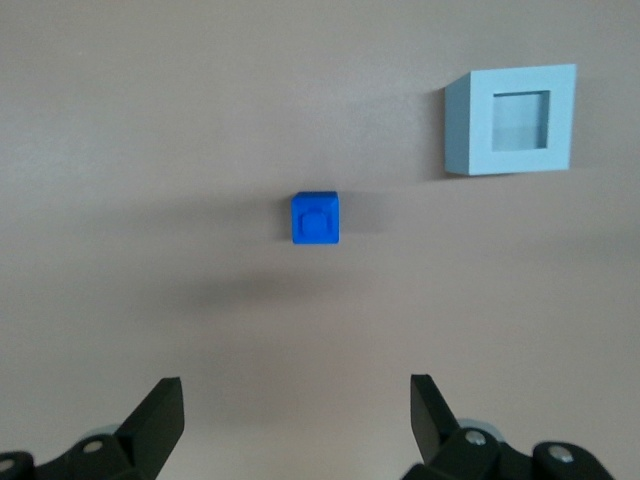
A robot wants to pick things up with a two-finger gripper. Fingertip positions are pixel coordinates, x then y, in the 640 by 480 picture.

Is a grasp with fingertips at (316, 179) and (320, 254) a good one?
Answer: Yes

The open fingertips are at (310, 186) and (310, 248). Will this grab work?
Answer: Yes

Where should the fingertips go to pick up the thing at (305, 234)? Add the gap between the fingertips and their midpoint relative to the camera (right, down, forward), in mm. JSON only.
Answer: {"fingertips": [[284, 217], [348, 217]], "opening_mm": 66, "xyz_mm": [-8, -23, 391]}

